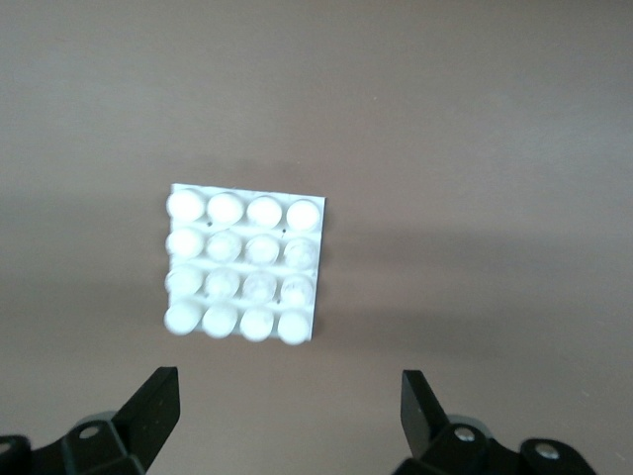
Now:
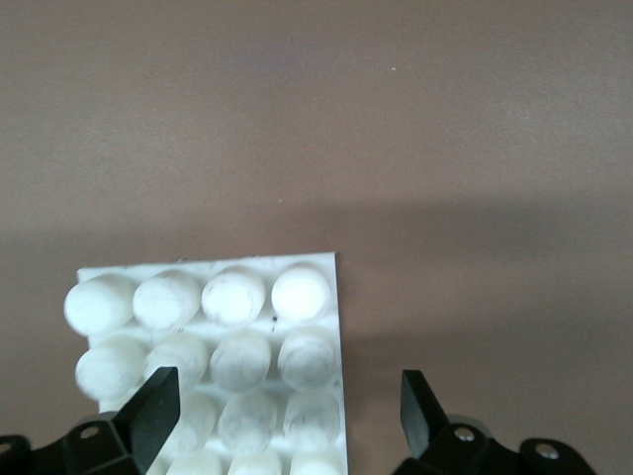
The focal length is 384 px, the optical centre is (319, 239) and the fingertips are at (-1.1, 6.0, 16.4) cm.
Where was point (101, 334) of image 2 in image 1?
[185, 221]
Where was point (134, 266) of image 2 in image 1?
[206, 187]
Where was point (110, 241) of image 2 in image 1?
[194, 170]
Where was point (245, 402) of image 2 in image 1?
[262, 272]
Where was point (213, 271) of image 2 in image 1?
[253, 196]
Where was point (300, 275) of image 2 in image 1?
[303, 204]
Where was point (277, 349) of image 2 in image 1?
[283, 248]
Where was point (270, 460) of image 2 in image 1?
[269, 311]
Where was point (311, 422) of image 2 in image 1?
[297, 288]
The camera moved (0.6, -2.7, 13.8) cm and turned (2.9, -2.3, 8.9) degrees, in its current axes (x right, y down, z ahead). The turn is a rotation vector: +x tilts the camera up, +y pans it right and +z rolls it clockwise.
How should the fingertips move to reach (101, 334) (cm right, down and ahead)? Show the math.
Match in image 1: (185, 221)
Lens distortion: small
With the camera's turn undone = (185, 221) rotated by (-2.9, 2.3, -8.9) degrees = (202, 260)
Shift in x = 202 - 101 = 101 px
Pixels from centre = 202 - 319 = -117 px
Depth = (focal length * move right - pixels from centre * move ahead) / shift = (384 * 0.6 - (-117) * 13.8) / 101 = (230.4 - (-1614.6)) / 101 = 1845 / 101 = 18.3 cm
Right of the camera = (x - centre x) * depth / focal length = (101 - 319) * 18.3 / 384 = -10.4 cm
Down from the camera = (y - centre y) * depth / focal length = (334 - 239) * 18.3 / 384 = 4.5 cm
From the fingertips = (right, down, depth) - fingertips = (-10.4, 4.5, 18.3) - (-1.1, 6.0, 16.4) = (-9.3, -1.5, 1.9) cm
Between the fingers? no
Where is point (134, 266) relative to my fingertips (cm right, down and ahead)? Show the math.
Match in image 1: (206, 187)
Lens distortion: small
With the camera's turn undone = (206, 187) rotated by (-2.9, 2.3, -8.9) degrees = (218, 224)
Shift in x = 218 - 134 = 84 px
Pixels from centre = 218 - 319 = -101 px
Depth = (focal length * move right - pixels from centre * move ahead) / shift = (384 * 0.6 - (-101) * 13.8) / 84 = (230.4 - (-1393.8)) / 84 = 1624.2 / 84 = 19.3 cm
Right of the camera = (x - centre x) * depth / focal length = (134 - 319) * 19.3 / 384 = -9.3 cm
Down from the camera = (y - centre y) * depth / focal length = (266 - 239) * 19.3 / 384 = 1.4 cm
From the fingertips = (right, down, depth) - fingertips = (-9.3, 1.4, 19.3) - (-1.1, 6.0, 16.4) = (-8.2, -4.6, 2.9) cm
Between the fingers? no
